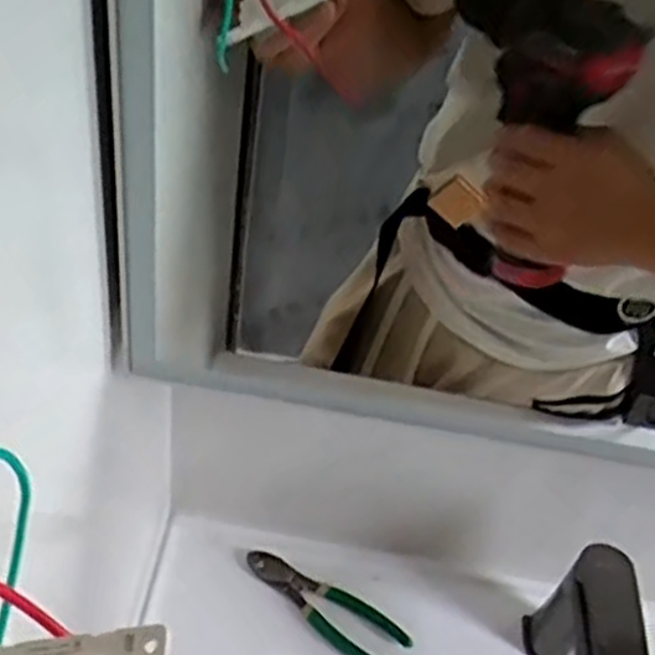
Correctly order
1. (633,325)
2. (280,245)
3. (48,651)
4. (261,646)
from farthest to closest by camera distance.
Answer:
(280,245) > (633,325) > (261,646) > (48,651)

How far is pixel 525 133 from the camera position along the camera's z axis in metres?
0.65

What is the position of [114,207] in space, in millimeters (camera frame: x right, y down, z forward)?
(-97, -54, 409)

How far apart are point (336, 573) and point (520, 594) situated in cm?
16.7

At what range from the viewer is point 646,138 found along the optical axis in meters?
0.89

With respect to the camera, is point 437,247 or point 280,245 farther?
point 280,245

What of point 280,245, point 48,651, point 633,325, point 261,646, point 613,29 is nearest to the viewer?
point 48,651

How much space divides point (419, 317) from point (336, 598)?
34.5 cm

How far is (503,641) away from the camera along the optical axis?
75.9cm

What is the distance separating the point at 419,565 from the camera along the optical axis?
0.79 meters

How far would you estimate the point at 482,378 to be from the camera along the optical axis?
37.53 inches

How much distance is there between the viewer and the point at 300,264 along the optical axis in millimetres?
1850

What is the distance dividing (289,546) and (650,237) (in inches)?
15.45

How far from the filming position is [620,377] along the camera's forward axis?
2.956 feet

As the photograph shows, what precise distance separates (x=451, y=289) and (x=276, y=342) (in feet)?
3.54

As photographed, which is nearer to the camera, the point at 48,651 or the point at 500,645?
the point at 48,651

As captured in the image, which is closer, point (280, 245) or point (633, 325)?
point (633, 325)

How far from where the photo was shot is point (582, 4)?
1.958 feet

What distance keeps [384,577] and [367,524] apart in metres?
0.05

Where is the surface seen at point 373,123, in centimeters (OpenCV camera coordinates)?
(7.7, -34.7, 158.4)

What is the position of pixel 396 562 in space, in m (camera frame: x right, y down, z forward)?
(0.062, 0.212, 0.793)

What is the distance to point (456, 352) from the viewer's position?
955 millimetres

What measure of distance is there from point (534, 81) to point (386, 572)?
1.388 ft
